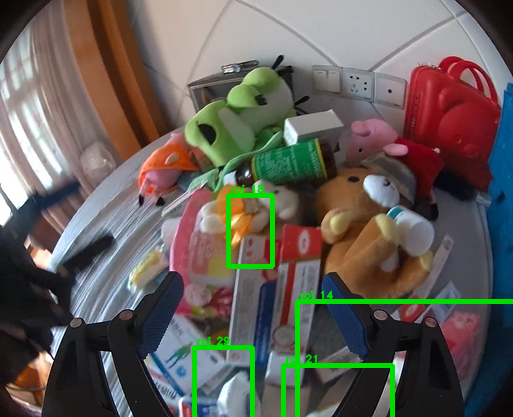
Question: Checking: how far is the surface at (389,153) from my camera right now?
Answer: Approx. 24cm

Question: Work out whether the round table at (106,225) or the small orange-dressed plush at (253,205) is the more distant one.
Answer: The round table

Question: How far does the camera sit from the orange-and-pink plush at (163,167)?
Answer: Approx. 35cm

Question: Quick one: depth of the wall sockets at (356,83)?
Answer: Approx. 36cm

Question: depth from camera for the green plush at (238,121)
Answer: Approx. 29cm

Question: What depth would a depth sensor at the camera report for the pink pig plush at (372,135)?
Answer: Approx. 27cm

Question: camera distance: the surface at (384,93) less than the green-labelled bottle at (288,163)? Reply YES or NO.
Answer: NO

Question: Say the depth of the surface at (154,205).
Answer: Approx. 39cm

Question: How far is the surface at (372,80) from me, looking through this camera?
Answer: Approx. 33cm

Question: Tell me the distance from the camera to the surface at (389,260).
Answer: Approx. 14cm

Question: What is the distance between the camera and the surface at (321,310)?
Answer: Approx. 19cm

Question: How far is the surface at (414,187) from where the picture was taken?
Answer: Approx. 23cm

